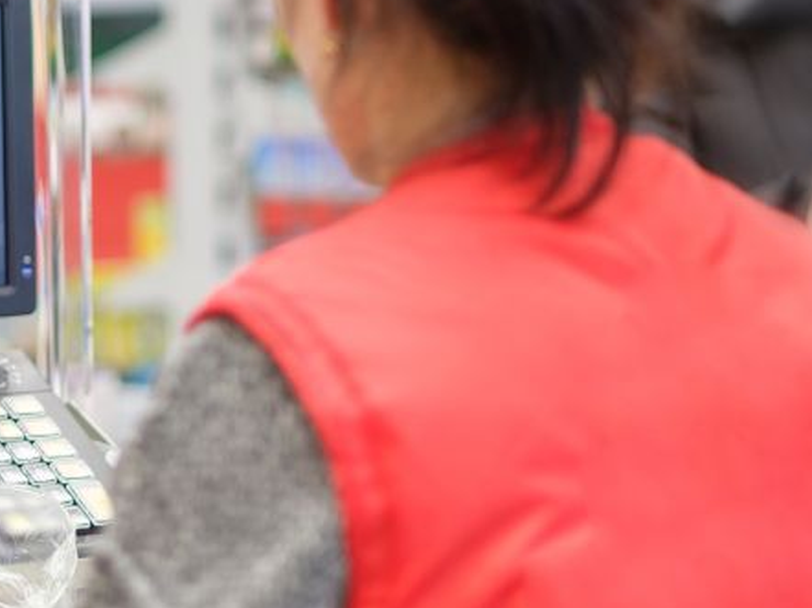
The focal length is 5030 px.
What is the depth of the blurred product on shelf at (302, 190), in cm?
613.0
